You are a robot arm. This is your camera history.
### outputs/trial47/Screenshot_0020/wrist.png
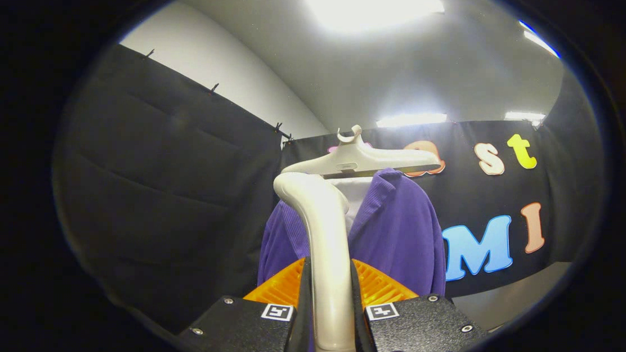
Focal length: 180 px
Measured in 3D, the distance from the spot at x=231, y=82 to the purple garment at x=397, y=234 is 1918 mm.
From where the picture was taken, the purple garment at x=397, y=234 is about 253 mm away.
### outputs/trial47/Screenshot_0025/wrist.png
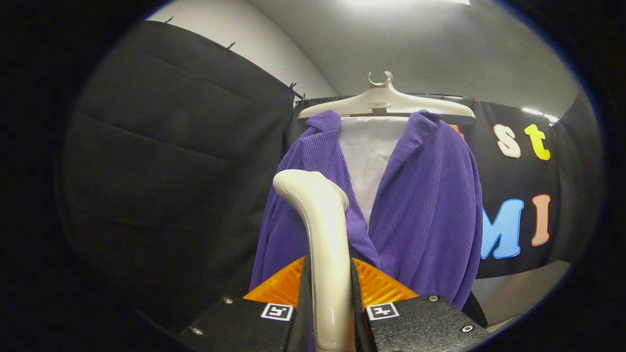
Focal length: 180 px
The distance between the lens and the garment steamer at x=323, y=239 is 126 mm.
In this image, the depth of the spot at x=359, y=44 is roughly 1727 mm.
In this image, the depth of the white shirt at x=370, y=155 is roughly 279 mm.
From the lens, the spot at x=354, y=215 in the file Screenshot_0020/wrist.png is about 310 mm away.
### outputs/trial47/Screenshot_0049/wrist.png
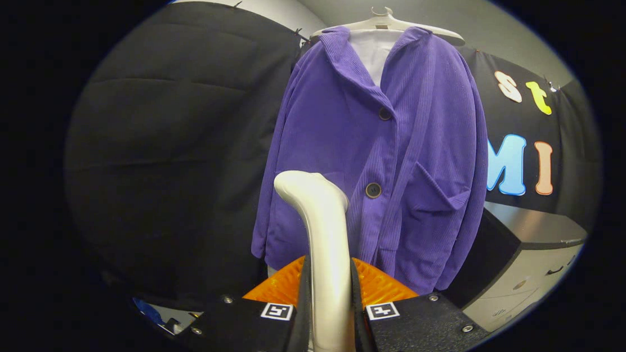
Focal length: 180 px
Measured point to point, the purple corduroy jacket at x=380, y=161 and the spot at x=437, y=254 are 175 mm apart.
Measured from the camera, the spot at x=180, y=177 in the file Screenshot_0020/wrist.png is 664 mm away.
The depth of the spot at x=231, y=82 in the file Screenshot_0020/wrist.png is 1462 mm.
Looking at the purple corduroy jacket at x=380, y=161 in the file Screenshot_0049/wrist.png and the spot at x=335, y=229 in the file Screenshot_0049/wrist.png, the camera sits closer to the spot at x=335, y=229 in the file Screenshot_0049/wrist.png.
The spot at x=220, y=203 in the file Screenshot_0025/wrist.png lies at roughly 726 mm from the camera.
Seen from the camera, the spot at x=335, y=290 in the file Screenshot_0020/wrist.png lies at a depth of 92 mm.
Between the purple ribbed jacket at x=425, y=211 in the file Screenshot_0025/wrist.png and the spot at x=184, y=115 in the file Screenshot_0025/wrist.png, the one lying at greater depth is the spot at x=184, y=115 in the file Screenshot_0025/wrist.png.
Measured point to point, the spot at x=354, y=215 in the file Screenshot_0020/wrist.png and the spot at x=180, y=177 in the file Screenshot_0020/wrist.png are 750 mm apart.
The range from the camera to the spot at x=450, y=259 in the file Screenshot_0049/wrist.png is 202 mm.
